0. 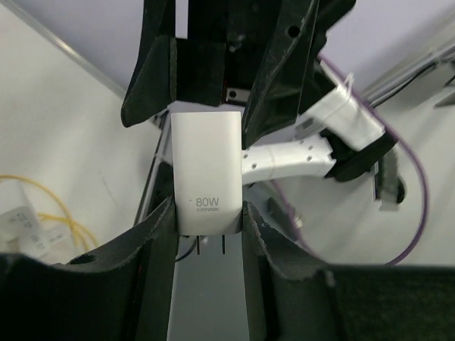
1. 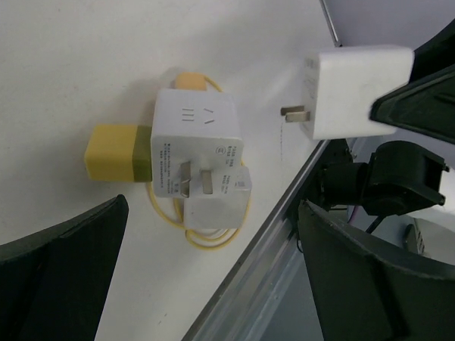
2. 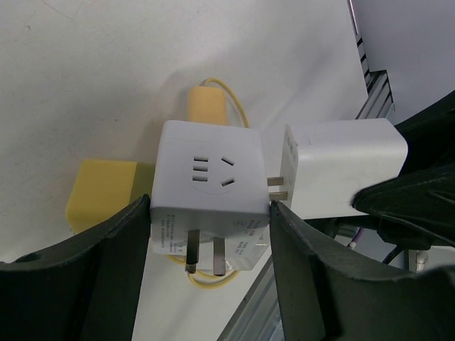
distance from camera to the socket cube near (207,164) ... 15.4 cm
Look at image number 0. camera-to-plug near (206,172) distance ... 13.1 cm
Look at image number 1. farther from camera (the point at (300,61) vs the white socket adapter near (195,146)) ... the point at (300,61)
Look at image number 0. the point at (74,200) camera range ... 41.9 cm
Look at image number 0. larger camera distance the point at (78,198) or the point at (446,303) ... the point at (78,198)
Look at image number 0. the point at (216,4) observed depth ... 21.0 cm
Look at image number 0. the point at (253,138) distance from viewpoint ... 17.8 cm
